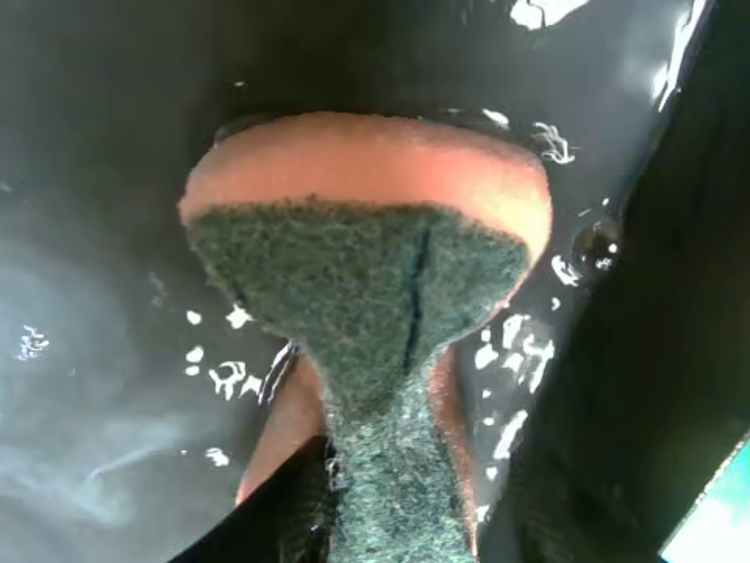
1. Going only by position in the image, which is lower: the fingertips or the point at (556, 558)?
the point at (556, 558)
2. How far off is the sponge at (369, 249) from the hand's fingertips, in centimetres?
4.9 cm
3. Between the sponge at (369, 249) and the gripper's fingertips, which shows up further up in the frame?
the sponge at (369, 249)
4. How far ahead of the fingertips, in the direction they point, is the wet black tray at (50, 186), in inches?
0.5 in
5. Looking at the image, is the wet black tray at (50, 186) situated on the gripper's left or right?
left
